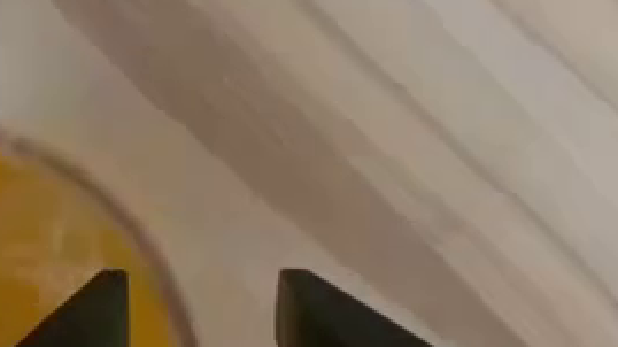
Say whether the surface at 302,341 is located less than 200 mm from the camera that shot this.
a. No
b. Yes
b
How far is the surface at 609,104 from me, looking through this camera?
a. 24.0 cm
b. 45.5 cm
a
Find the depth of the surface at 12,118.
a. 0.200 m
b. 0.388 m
a
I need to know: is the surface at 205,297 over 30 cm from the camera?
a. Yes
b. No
b
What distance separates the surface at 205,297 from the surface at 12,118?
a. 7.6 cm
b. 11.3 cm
a
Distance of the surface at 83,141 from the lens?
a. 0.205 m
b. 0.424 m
a
